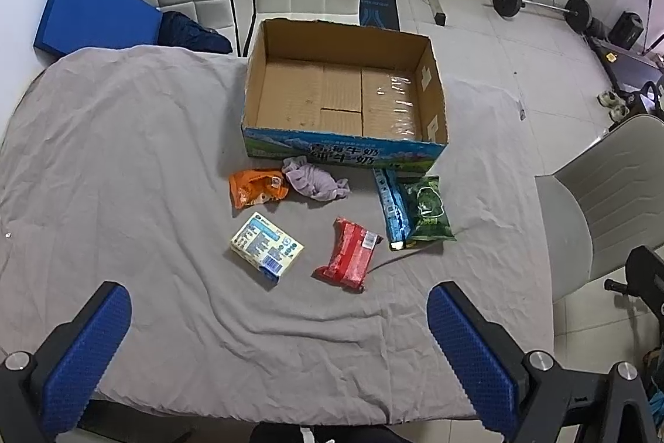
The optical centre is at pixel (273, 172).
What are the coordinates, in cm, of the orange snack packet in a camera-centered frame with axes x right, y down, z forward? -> (-4.8, 1.3, 59.2)
